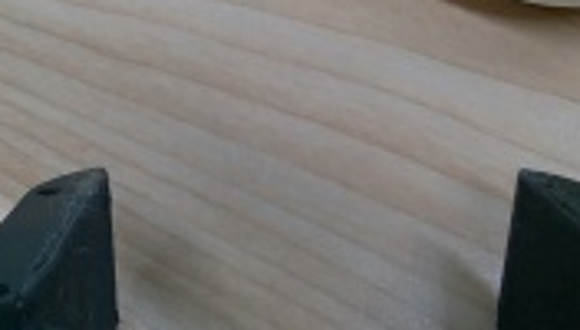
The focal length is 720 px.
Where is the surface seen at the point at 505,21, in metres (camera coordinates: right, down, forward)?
(0.040, -0.027, 0.138)

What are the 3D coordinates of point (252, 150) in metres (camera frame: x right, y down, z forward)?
(-0.007, -0.002, 0.121)

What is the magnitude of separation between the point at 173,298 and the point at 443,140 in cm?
5.3

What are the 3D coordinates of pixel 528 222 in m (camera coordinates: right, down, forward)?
(0.029, 0.007, 0.087)

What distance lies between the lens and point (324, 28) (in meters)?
0.135

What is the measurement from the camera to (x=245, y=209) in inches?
4.51

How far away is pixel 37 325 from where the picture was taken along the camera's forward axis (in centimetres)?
6.5

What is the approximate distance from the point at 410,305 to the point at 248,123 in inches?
1.61

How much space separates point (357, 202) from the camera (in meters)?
0.116

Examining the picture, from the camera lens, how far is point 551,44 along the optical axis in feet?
0.445

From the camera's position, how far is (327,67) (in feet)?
0.428

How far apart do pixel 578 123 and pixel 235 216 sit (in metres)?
0.061

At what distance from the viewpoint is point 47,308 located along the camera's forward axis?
0.067 m

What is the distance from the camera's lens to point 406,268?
4.34 inches

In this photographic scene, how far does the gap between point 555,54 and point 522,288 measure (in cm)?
6.1

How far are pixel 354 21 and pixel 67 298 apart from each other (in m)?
0.083

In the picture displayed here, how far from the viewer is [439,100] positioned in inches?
5.02
